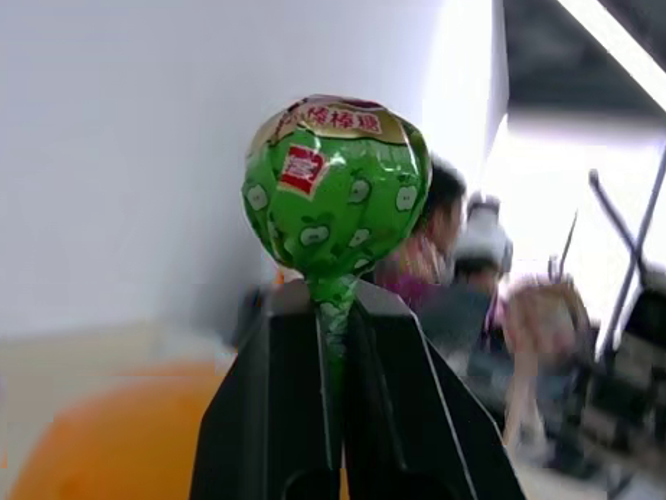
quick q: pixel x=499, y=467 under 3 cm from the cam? Nope
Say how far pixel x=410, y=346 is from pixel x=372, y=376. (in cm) Around 0.9 cm
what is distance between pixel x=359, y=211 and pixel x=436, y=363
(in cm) Around 2.3 cm
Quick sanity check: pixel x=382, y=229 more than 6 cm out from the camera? Yep
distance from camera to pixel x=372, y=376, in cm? Around 6.8 cm
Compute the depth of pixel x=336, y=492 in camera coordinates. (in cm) Around 6.2 cm
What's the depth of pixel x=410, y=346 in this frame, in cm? Around 7.5 cm
